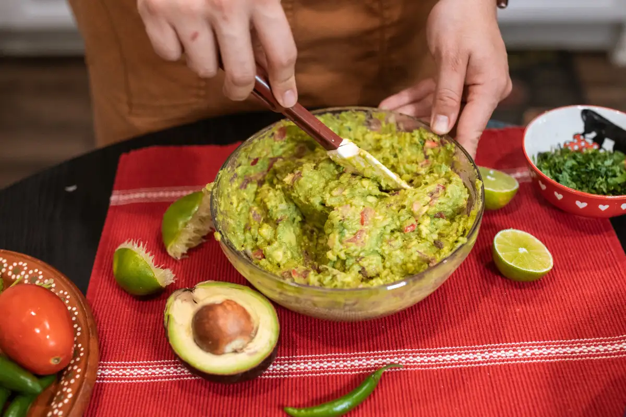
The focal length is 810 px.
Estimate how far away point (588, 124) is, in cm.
72.9
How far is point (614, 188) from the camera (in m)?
0.69
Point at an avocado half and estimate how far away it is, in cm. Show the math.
Location: (222, 331)
Edges: (166, 308), (276, 352)
Apparent span = sqrt((276 - 166)^2 + (352 - 308)^2) = 118 px
True span ≈ 8.4 cm
Distance from the camera = focal length * true span / apparent span = 810 * 8.4 / 118 = 57.7 cm
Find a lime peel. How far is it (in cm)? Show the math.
Location: (187, 223)
Edges: (169, 255), (209, 184)
Apparent span = sqrt((209 - 169)^2 + (255 - 184)^2) = 81 px
True span ≈ 6.9 cm
Distance from the camera = focal length * true span / apparent span = 810 * 6.9 / 81 = 69.0 cm
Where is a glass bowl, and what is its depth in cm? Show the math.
Location: (351, 296)
Edges: (232, 264), (479, 227)
Apparent span = sqrt((479 - 232)^2 + (264 - 227)^2) = 250 px
True span ≈ 17.8 cm
Distance from the camera = focal length * true span / apparent span = 810 * 17.8 / 250 = 57.7 cm
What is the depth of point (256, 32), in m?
0.56
